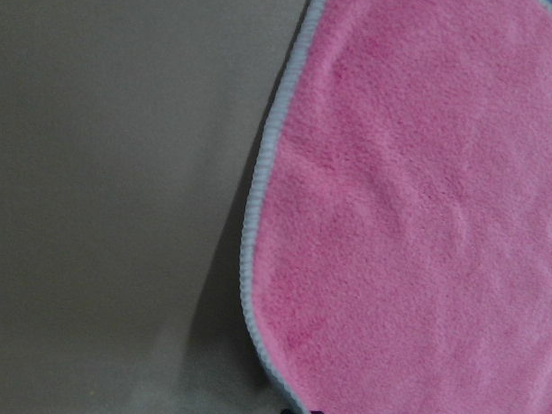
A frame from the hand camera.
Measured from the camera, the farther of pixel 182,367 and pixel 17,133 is pixel 182,367.
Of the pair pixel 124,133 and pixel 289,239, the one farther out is pixel 289,239.
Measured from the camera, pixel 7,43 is twelve centimetres away.
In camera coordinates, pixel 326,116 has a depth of seventeen centimetres.
